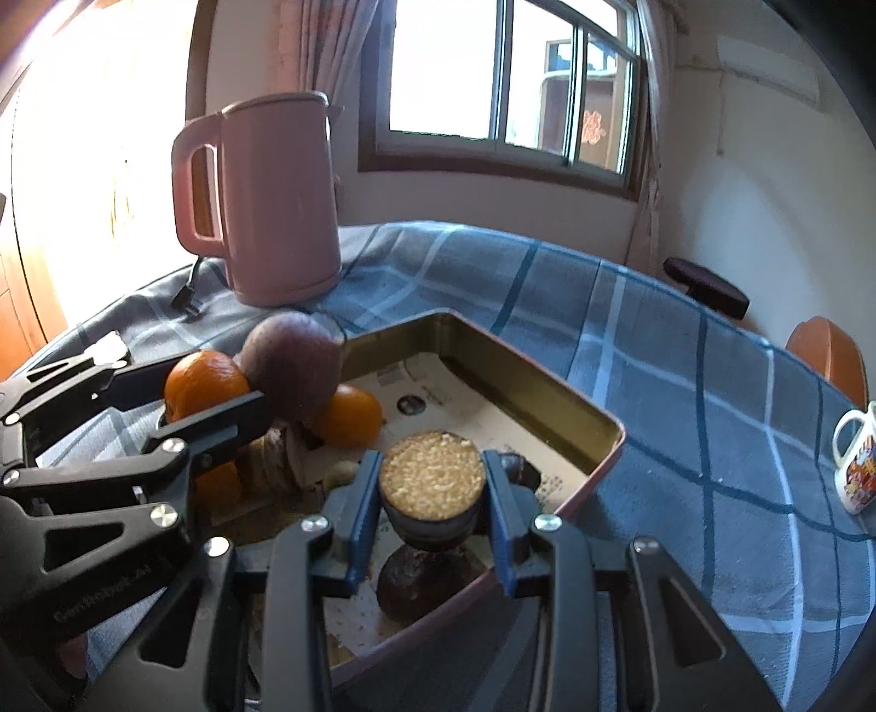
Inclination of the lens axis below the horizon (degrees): 36 deg
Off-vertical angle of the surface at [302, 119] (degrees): 1 deg
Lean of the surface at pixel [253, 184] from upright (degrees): 2 deg
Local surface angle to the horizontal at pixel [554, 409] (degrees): 82 deg
